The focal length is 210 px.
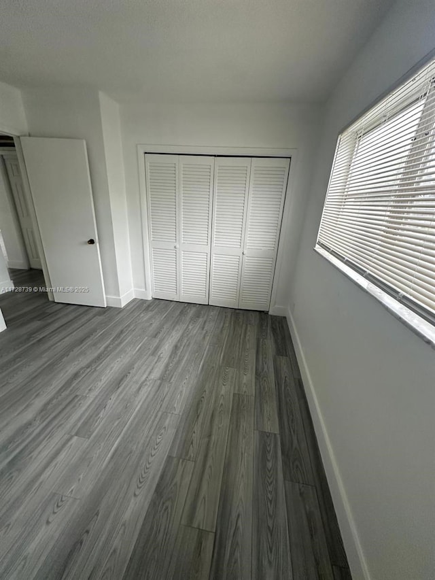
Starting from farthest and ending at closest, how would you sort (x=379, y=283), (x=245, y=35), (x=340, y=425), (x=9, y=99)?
(x=9, y=99) > (x=245, y=35) > (x=340, y=425) > (x=379, y=283)

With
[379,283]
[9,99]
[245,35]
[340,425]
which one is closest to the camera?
[379,283]

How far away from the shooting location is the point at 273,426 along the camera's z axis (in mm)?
1473

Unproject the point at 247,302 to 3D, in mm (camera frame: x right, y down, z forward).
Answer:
(428, 173, 3033)

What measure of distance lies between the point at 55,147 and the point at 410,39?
10.1 feet

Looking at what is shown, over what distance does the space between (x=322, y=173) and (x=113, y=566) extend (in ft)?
9.57

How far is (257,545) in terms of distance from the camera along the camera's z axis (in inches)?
37.2

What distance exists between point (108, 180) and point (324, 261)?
248 centimetres

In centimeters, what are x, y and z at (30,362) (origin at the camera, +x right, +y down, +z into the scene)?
(-169, 65, 193)

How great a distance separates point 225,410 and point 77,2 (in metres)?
2.69

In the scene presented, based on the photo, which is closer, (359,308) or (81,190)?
(359,308)

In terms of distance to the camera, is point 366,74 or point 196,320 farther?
point 196,320

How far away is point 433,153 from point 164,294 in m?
3.00

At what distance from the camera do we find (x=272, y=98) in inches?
85.4

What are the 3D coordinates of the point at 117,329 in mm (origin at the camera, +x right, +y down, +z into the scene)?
(-1173, 461, 2508)

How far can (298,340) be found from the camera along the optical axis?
2.19 meters

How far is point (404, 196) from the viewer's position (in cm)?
90

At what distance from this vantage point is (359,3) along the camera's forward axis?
3.74ft

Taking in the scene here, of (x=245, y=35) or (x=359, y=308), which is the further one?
(x=245, y=35)

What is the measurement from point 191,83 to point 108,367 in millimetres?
2728

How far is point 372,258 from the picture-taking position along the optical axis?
1076 millimetres

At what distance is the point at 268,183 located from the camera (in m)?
2.49

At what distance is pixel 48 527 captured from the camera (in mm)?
967
